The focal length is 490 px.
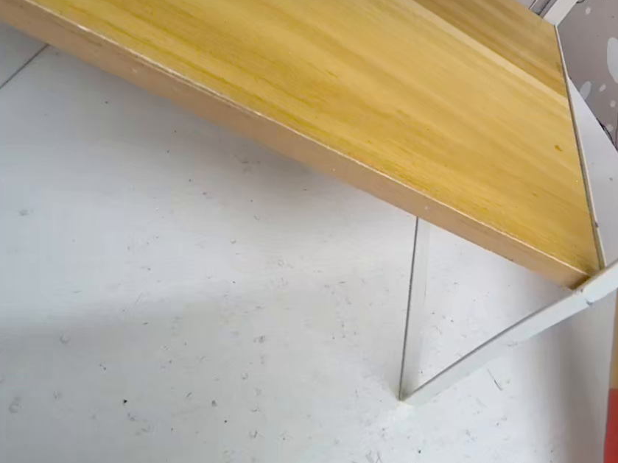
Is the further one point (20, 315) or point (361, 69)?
point (20, 315)

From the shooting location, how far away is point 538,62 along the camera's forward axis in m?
0.264

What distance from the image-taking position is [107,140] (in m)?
0.339

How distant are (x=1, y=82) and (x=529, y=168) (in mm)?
305

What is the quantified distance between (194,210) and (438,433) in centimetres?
20.0

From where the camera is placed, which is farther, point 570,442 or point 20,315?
point 570,442

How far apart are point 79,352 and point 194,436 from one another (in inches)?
2.59

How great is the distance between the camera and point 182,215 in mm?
328

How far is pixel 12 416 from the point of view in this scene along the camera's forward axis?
0.251 metres

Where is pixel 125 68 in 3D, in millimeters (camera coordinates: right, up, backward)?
(-52, 46, -165)

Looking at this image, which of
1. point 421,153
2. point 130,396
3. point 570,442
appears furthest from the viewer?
point 570,442

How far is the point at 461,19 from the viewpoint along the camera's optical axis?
253 mm

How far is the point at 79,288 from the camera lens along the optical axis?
0.943 feet

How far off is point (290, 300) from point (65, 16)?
0.199 meters

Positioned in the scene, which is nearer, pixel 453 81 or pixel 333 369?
pixel 453 81

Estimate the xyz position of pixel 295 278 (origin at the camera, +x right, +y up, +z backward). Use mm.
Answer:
(-5, -28, -331)

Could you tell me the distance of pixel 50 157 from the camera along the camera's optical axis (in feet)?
1.053

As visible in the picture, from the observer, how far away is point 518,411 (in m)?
0.332

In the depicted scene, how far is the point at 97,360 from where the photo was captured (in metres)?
0.272

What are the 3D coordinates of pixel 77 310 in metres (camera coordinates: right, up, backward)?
(-0.109, -0.036, -0.281)

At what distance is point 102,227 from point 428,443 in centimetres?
22.1

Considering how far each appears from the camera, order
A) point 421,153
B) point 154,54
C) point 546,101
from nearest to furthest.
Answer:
point 154,54, point 421,153, point 546,101

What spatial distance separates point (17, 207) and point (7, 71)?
0.092m
